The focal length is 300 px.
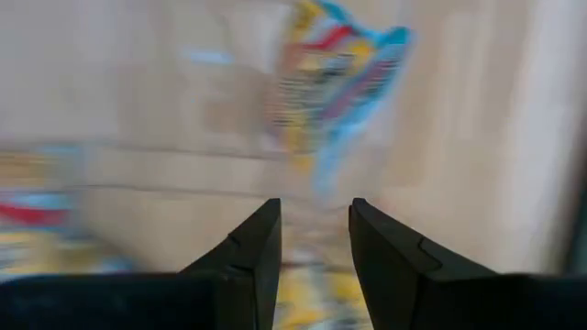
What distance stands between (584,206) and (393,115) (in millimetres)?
275

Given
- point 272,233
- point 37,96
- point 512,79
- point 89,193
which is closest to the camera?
point 272,233

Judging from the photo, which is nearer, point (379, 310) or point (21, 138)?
point (379, 310)

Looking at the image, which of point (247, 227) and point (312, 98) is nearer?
point (247, 227)

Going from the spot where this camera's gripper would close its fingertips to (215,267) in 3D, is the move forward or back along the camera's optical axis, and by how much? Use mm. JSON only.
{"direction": "back", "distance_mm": 50}

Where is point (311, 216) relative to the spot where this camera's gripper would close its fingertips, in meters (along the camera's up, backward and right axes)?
(-0.037, -0.213, 0.009)

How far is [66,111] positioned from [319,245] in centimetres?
27.8

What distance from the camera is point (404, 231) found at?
0.254 ft

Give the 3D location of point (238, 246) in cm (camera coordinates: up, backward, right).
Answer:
(-1.9, -6.9, -1.3)

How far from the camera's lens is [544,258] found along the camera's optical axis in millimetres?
389

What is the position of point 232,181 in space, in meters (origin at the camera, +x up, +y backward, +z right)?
(-0.015, -0.299, -0.062)

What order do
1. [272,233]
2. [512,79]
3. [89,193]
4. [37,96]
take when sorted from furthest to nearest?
[512,79], [89,193], [37,96], [272,233]

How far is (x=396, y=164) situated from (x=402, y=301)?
0.270 meters

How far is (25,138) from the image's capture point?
259mm

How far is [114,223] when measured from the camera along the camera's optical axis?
0.292 metres

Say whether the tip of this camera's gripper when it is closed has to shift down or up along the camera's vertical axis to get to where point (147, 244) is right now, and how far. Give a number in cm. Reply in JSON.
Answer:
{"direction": "down", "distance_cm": 6.2}

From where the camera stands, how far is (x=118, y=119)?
0.875 ft

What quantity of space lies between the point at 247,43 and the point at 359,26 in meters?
0.106

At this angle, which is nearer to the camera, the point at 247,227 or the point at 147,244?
the point at 247,227

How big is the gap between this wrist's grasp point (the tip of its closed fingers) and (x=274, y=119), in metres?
0.192

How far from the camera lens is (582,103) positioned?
1.098 ft

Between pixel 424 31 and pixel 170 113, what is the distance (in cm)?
25.5

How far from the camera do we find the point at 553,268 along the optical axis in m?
0.390

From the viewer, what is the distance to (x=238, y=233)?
74 millimetres

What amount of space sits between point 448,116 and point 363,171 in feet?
0.357

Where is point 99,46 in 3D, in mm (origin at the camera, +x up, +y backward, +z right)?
(102, -248, -164)

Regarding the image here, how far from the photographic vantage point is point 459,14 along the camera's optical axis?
0.287 meters
